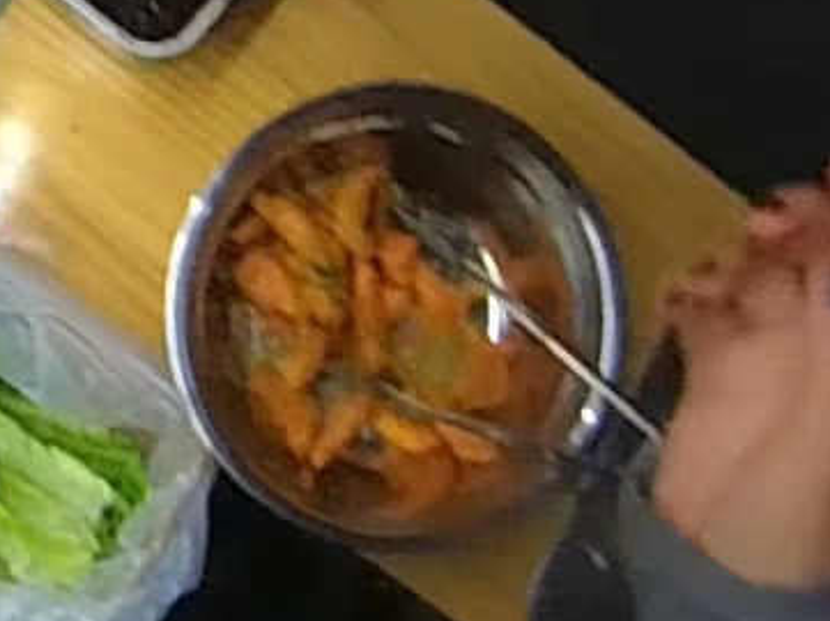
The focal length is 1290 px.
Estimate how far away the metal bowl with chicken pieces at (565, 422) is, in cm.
68.8
